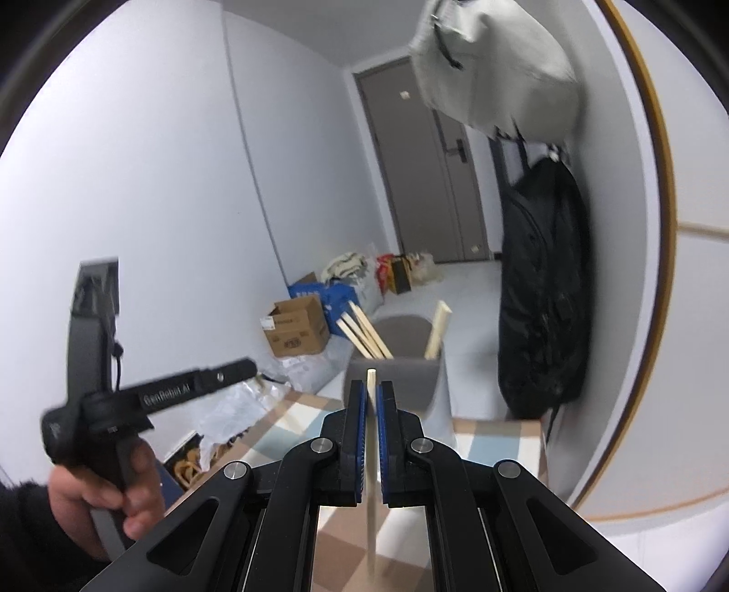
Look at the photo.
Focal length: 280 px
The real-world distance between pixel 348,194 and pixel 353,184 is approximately 0.15 m.
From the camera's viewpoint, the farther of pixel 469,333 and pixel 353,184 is pixel 353,184.
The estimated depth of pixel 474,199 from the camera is 2.15 m.
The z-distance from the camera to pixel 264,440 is 0.41 m.
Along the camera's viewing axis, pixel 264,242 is 1.35 m out.
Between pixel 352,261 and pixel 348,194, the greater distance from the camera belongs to pixel 348,194.
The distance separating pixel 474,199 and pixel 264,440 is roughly 2.37 m.
